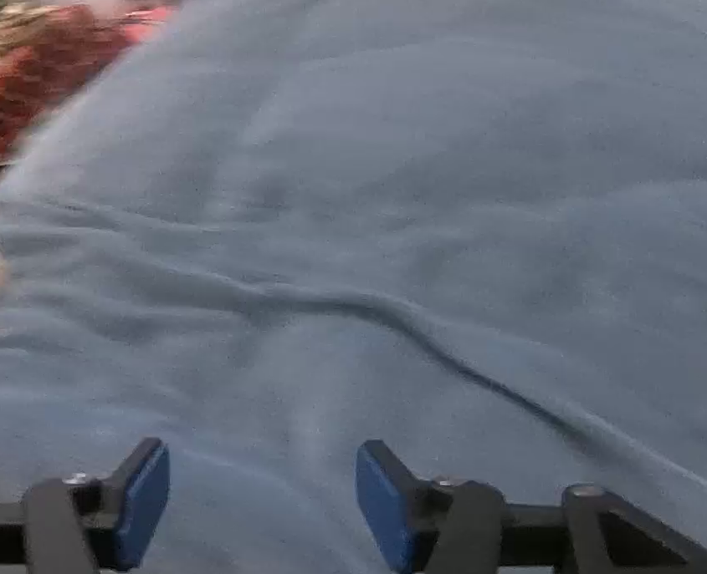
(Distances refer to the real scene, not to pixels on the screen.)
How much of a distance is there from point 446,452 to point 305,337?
0.11m

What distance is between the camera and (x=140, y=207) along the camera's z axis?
503 millimetres

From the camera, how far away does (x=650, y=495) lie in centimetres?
20.6

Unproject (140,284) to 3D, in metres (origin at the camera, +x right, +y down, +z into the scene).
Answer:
(-0.151, -0.003, 0.427)

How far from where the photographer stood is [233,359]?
0.34 metres

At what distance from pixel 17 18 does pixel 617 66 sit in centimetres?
178.1

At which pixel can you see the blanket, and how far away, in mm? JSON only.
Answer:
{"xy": [496, 187], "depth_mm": 358}

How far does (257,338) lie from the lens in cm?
35.0

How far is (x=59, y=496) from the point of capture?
7.8cm

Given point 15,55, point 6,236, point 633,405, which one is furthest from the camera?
point 15,55

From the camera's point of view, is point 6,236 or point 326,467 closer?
point 326,467

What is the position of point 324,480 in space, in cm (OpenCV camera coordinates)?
(-1.2, 8.4, 26.2)

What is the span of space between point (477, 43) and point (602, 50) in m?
0.11

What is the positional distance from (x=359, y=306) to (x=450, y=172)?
0.364 ft

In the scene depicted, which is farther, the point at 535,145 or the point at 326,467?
the point at 535,145

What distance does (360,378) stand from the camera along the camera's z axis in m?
0.30

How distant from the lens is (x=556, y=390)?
251 millimetres

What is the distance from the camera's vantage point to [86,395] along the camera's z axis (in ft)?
1.22
